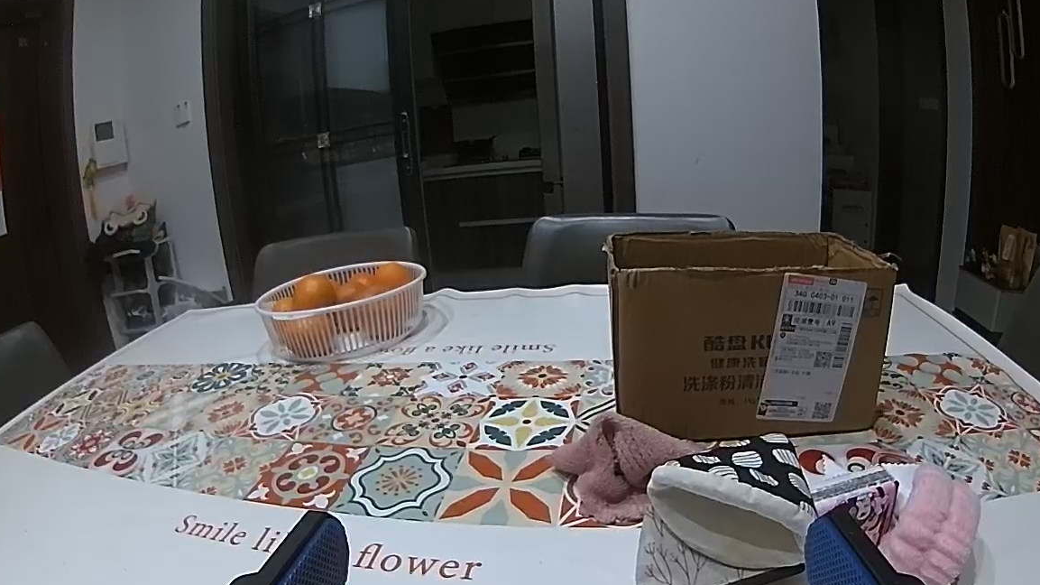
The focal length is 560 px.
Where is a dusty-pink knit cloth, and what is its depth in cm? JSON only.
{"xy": [615, 459], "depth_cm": 38.5}
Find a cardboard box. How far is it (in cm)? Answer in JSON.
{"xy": [695, 300], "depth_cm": 40.6}
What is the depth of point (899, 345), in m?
0.619
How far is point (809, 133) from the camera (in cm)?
148.7
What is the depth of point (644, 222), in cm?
93.1
